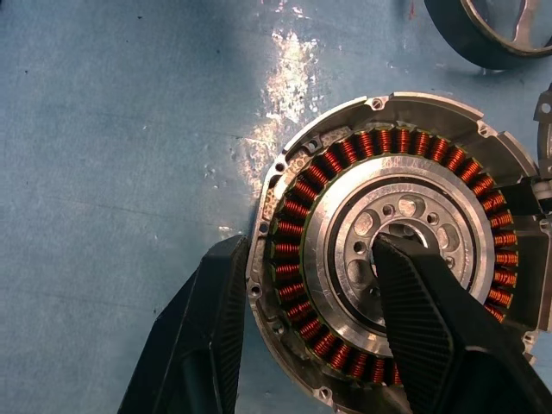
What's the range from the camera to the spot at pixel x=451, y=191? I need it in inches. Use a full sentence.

From the lens, the spot at pixel x=451, y=191 is about 4.3 inches away.

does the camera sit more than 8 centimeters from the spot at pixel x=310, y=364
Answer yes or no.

Yes

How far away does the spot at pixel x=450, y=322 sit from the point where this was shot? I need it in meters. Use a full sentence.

In this image, the depth of the spot at pixel x=450, y=322 is roughly 0.062 meters.

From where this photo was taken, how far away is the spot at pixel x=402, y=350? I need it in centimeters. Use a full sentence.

The spot at pixel x=402, y=350 lies at roughly 8.1 centimeters from the camera.

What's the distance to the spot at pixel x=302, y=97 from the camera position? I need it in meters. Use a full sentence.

Looking through the camera, the spot at pixel x=302, y=97 is about 0.136 meters away.

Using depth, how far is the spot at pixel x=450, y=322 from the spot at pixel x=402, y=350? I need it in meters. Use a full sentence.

The 3D distance between the spot at pixel x=450, y=322 and the spot at pixel x=402, y=350 comes to 0.023 meters.

